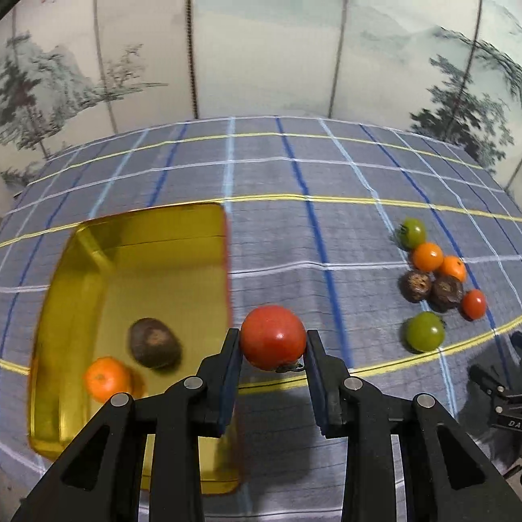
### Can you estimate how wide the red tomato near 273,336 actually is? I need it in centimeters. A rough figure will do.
Just about 3 cm.

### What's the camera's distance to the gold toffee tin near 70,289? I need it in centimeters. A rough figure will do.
It's about 19 cm away.

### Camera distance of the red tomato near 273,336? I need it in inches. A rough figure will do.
4 in or so.

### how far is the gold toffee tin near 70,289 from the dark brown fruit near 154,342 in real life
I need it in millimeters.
approx 128 mm

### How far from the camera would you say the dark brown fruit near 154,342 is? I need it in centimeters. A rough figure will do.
About 17 cm.

